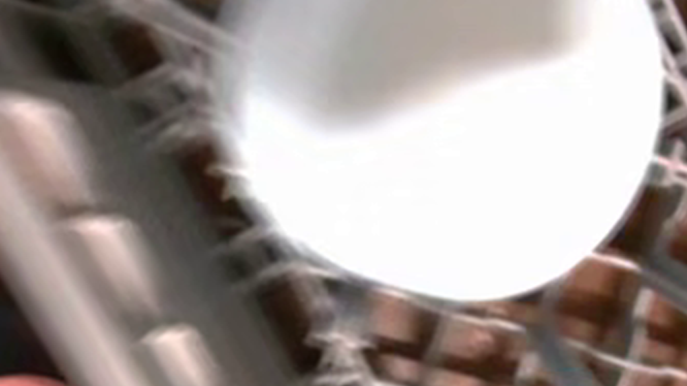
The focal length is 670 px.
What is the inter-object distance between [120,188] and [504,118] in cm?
13.6

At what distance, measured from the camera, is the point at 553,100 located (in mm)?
153

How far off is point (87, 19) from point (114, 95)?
0.030 m

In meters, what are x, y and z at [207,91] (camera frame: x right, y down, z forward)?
(-0.050, -0.038, 0.264)

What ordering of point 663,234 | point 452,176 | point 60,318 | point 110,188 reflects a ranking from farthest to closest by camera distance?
point 663,234 → point 110,188 → point 60,318 → point 452,176

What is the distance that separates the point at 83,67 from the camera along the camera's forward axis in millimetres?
255

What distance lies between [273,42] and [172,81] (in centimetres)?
11.1

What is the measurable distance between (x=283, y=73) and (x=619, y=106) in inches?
3.29

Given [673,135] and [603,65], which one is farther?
[673,135]

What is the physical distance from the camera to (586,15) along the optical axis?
15.2cm

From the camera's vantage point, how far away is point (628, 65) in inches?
6.27

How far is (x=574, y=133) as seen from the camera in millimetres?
158

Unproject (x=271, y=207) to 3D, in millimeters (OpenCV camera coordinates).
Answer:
(-18, 4, 182)

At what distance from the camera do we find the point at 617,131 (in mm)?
163

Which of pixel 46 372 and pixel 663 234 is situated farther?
pixel 46 372

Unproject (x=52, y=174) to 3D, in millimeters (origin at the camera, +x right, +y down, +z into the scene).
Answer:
(-81, -5, 204)

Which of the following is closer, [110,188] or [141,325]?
[141,325]

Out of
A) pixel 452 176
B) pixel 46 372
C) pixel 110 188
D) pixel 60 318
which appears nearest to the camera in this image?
pixel 452 176

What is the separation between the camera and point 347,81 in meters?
0.148

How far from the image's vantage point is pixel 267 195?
18.0 centimetres

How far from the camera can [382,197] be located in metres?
0.149

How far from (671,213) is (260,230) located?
16.2 centimetres

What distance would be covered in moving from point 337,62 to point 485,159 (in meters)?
0.040
